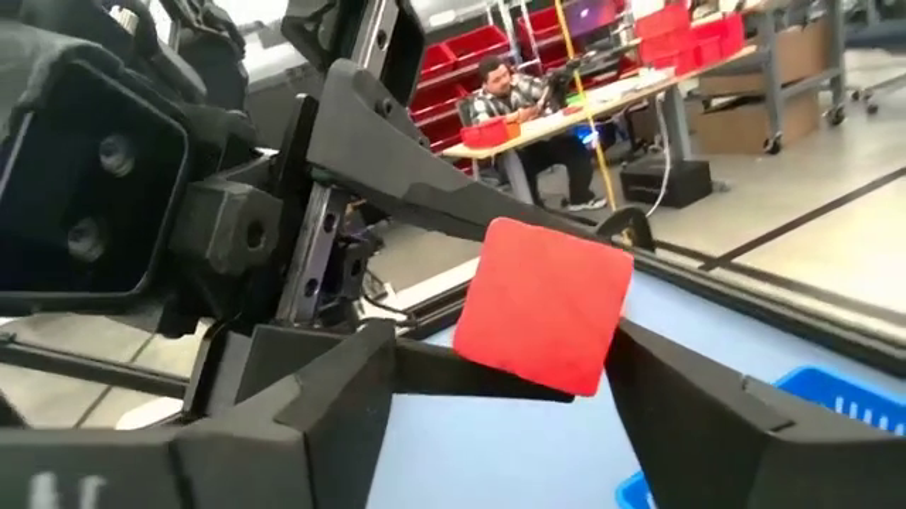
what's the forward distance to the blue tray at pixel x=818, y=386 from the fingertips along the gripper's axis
12.1 cm from the fingertips.

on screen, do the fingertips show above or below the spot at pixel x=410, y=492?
In the photo, the fingertips are above the spot at pixel x=410, y=492.

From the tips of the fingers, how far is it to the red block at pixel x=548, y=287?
Around 2.5 cm to the red block at pixel x=548, y=287.

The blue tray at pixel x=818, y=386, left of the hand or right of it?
It's right for the blue tray at pixel x=818, y=386.

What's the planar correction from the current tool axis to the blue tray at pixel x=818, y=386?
The sideways and vertical offset from the gripper's axis to the blue tray at pixel x=818, y=386 is 19.7 cm to the right and 10.5 cm down.

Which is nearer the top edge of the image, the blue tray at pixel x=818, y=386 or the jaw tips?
The jaw tips are nearer the top of the image than the blue tray at pixel x=818, y=386.

